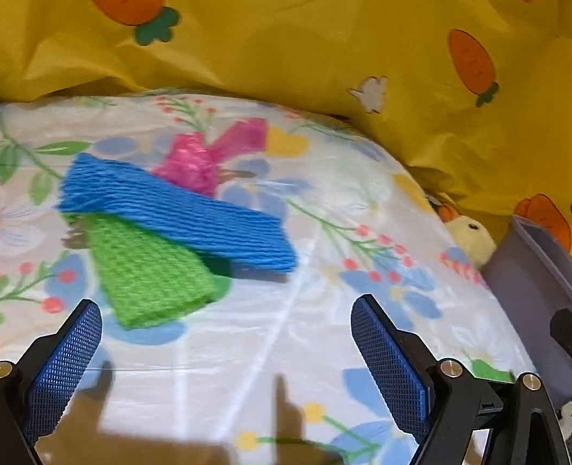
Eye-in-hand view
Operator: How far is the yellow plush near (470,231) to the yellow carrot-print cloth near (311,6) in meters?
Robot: 0.396 metres.
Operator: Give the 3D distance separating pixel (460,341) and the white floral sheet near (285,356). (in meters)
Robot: 0.171 metres.
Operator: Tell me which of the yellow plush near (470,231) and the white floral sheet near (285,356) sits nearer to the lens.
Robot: The white floral sheet.
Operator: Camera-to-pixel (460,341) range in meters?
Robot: 0.255 metres.
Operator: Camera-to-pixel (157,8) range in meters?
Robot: 0.324 metres.
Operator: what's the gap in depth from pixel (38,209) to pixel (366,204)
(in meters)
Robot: 0.138 metres.
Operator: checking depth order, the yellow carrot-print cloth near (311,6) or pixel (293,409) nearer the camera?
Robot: Pixel (293,409).
